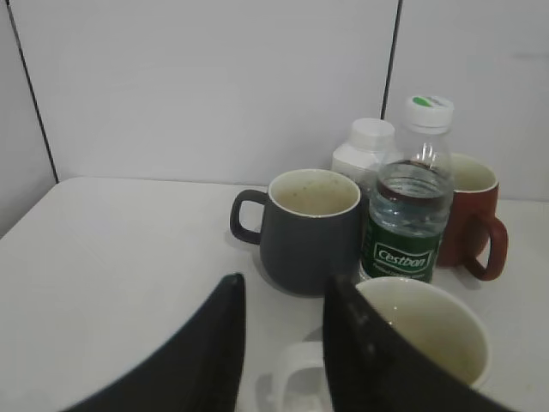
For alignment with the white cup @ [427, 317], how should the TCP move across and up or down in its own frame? right 9.1 centimeters, down 9.1 centimeters
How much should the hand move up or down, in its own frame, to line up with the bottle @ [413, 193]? down 3.5 centimeters
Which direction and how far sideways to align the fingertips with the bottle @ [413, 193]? right 9.5 centimeters
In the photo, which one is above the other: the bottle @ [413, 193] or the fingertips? the bottle @ [413, 193]
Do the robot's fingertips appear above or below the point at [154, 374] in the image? above
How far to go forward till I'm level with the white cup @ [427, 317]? approx. 11.8 centimeters
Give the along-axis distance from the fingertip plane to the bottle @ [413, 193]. approx. 18.4 centimeters
